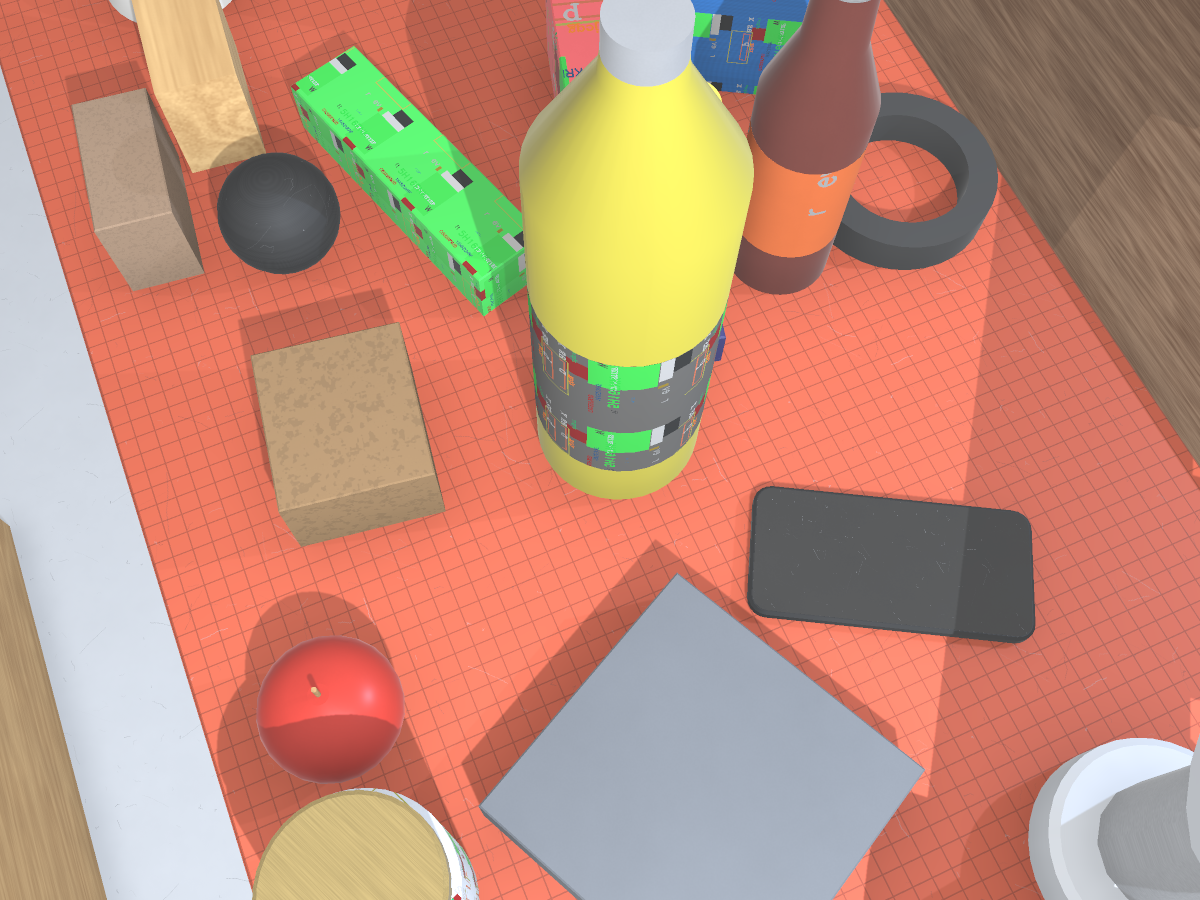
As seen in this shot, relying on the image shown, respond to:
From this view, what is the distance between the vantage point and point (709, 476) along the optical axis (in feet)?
2.15

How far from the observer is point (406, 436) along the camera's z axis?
603 millimetres

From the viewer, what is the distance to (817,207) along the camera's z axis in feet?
2.04

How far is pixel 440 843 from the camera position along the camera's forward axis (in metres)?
0.47

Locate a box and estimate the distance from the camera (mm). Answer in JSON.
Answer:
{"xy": [346, 434], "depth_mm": 603}

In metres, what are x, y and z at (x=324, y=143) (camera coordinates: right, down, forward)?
(-0.165, -0.184, 0.726)

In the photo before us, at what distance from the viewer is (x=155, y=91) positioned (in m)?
0.66

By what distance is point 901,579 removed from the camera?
625 millimetres

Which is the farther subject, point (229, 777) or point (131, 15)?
point (131, 15)

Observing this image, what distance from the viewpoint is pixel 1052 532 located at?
646mm

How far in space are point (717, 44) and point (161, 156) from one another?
32.5 centimetres

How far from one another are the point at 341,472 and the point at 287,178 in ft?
0.56

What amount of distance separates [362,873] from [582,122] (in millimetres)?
288

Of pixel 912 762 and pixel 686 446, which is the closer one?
pixel 912 762

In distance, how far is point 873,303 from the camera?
0.70 metres

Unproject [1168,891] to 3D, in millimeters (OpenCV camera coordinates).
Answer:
(235, 183, 502)

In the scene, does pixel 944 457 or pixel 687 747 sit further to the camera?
pixel 944 457

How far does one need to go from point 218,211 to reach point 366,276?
0.290 ft
